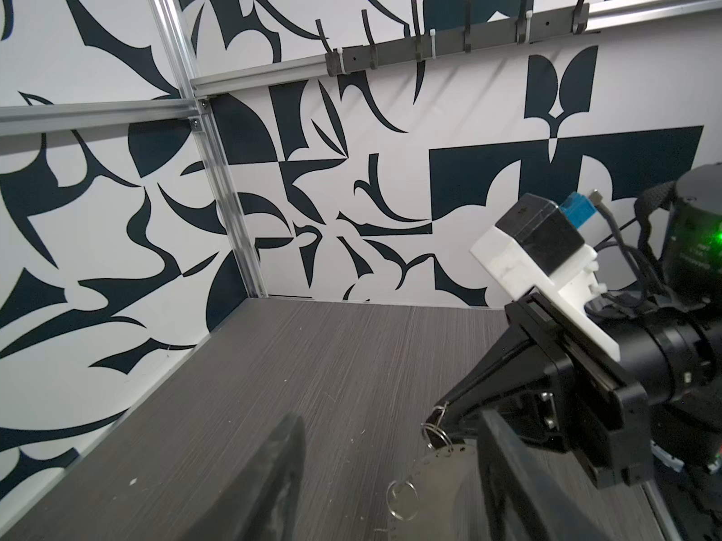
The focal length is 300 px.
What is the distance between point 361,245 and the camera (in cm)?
69.7

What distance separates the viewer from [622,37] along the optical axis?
0.399m

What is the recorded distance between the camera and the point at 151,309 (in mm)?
604

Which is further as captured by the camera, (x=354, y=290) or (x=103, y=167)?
(x=354, y=290)

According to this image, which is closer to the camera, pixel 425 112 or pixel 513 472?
pixel 513 472

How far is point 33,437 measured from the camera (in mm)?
461

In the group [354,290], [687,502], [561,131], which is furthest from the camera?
[354,290]

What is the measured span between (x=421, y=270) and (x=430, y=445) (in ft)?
1.625

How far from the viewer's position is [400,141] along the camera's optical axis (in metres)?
0.568

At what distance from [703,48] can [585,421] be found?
568 millimetres

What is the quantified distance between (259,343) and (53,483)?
302mm

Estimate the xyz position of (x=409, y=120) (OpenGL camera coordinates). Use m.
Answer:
(0.092, 0.262, -0.545)

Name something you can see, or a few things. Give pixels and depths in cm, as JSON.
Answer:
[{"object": "grey strap", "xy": [440, 472], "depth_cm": 20.8}]

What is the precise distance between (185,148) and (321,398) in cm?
55.0

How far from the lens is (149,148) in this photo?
0.588 meters

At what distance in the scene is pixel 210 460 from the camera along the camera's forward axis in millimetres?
434

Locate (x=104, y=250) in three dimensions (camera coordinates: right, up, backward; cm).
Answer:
(-41.3, 3.1, -53.1)

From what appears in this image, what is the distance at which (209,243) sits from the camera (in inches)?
28.27
